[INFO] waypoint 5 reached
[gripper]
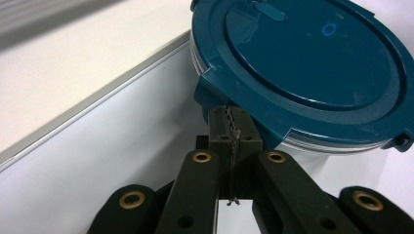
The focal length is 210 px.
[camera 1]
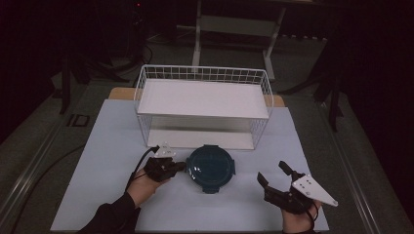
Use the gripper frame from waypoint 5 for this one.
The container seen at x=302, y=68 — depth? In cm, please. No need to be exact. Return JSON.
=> {"answer_cm": 10}
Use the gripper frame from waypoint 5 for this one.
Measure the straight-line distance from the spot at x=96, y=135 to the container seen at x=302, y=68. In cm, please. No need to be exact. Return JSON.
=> {"answer_cm": 14}
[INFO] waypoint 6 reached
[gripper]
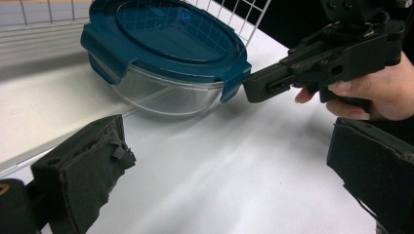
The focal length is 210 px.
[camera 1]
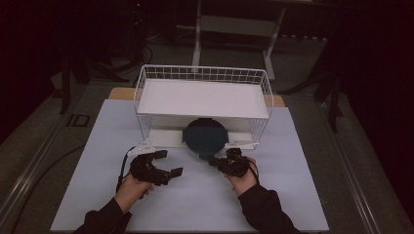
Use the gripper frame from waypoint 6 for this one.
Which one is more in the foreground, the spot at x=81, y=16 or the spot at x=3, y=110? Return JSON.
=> {"answer": "spot at x=3, y=110"}
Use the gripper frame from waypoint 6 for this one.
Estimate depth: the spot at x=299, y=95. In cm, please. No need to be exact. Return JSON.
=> {"answer_cm": 23}
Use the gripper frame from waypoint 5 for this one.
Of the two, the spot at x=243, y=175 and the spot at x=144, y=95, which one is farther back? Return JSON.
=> {"answer": "spot at x=144, y=95"}
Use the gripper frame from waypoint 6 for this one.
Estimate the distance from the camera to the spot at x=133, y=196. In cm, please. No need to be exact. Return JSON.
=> {"answer_cm": 17}
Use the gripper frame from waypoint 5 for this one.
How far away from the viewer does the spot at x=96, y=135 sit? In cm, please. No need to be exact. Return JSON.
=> {"answer_cm": 15}
